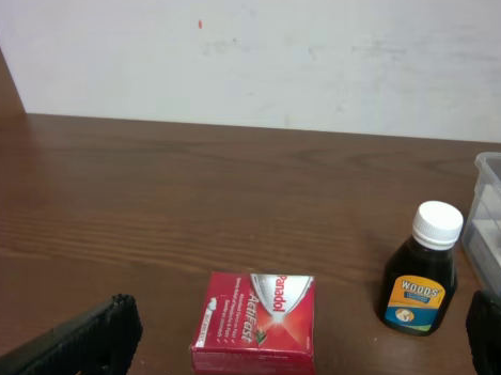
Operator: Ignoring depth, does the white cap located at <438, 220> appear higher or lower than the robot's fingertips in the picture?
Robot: higher
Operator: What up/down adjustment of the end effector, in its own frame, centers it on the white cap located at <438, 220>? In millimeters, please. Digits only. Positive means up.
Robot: -48
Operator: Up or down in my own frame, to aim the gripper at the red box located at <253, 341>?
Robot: down
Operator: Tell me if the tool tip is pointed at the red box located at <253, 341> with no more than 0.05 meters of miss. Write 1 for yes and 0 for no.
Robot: 0
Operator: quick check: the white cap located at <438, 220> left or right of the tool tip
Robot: right
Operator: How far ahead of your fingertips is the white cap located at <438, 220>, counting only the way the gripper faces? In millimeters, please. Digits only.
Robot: 126
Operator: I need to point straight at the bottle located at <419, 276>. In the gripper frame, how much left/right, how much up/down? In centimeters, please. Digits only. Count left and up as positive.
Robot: -8.9, -9.2
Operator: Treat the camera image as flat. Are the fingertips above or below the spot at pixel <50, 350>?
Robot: above
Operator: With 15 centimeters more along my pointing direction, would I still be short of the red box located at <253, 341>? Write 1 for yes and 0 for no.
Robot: 0
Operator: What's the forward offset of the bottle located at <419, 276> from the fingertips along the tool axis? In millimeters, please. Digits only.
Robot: 123
